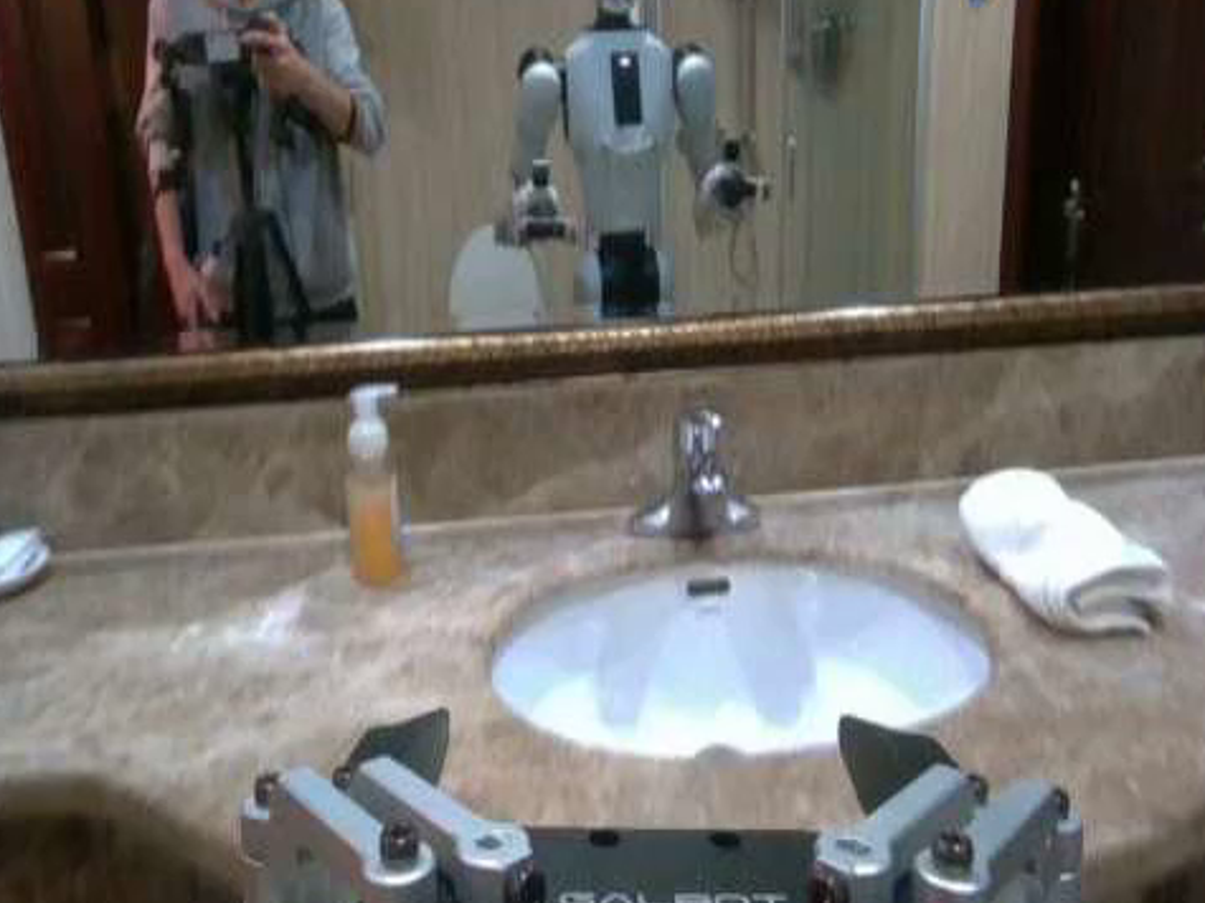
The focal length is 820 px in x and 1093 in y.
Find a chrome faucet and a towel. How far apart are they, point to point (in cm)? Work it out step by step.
Chrome faucet: at (703, 511), depth ≈ 90.9 cm
Towel: at (1092, 582), depth ≈ 68.8 cm
Difference in the image plane ≈ 30.3 cm
Depth difference = 90.9 − 68.8 = 22.1 cm
Distance = √(difference in the image plane² + depth difference²) = √(30.3² + 22.1²) = 37.5 cm
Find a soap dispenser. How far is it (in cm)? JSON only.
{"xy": [371, 480], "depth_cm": 85.5}
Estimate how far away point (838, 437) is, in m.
1.000
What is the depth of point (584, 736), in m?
0.642
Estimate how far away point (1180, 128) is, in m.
1.648
